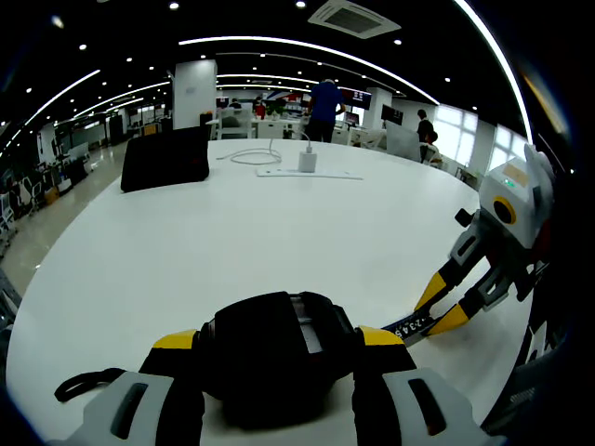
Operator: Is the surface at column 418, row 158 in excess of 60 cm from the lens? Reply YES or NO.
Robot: YES
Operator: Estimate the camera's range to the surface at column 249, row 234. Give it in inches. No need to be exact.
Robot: 10 in
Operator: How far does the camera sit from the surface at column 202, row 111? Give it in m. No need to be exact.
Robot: 4.19 m
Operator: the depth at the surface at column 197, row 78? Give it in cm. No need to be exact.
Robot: 360 cm
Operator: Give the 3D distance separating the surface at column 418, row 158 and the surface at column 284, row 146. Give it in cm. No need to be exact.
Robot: 133 cm
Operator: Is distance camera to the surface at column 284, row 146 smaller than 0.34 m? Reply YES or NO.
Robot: NO
